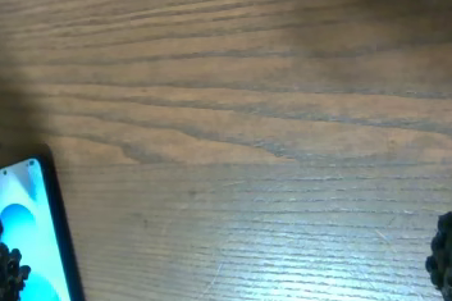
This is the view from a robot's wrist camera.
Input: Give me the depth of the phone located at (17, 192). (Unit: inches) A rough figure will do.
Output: I'd estimate 11 in.
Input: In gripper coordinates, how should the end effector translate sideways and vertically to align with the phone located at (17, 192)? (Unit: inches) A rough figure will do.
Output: It's 5 in left and 4 in down.
